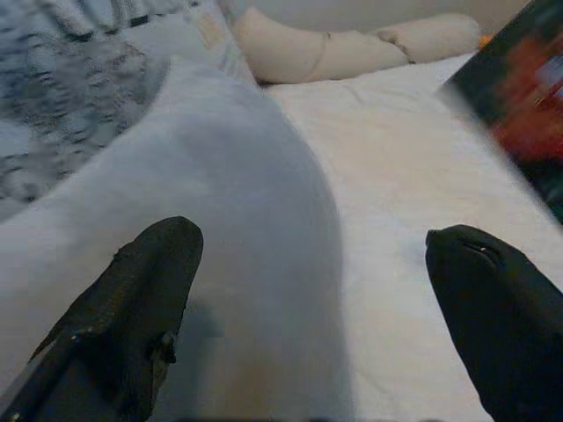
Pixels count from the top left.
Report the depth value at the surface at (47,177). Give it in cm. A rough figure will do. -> 25
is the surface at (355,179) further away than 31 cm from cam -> yes
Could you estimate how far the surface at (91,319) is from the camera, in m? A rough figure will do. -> 0.06
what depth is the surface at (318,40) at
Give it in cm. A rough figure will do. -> 103
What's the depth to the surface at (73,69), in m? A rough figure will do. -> 0.28
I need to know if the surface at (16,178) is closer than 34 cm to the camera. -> yes
